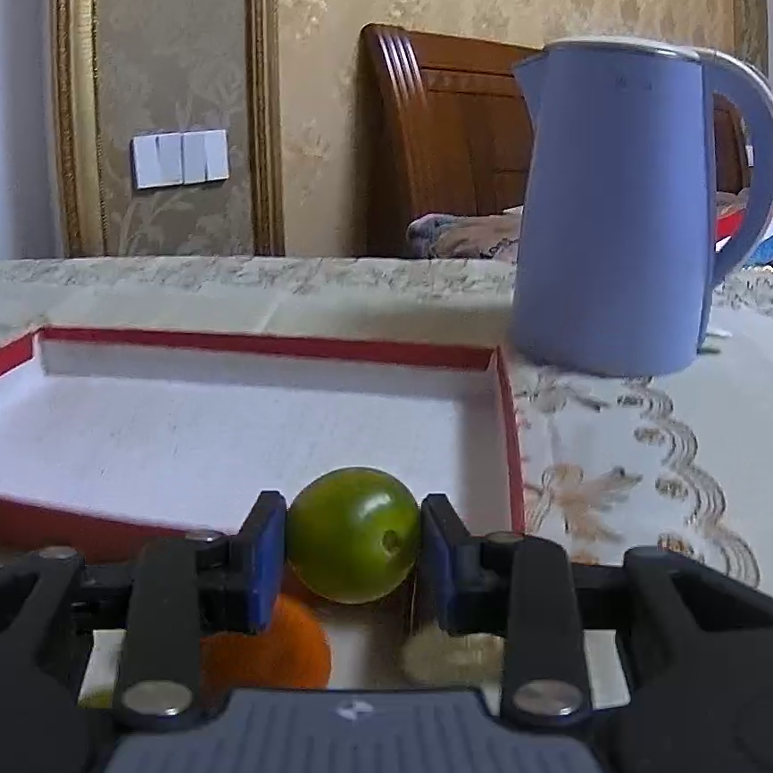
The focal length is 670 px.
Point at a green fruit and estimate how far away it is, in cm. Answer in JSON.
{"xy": [353, 527], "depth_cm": 13.0}
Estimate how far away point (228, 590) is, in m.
0.09
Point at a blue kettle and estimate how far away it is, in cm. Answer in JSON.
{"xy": [621, 269], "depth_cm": 42.1}
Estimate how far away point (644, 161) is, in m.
0.40
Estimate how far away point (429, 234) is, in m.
1.26
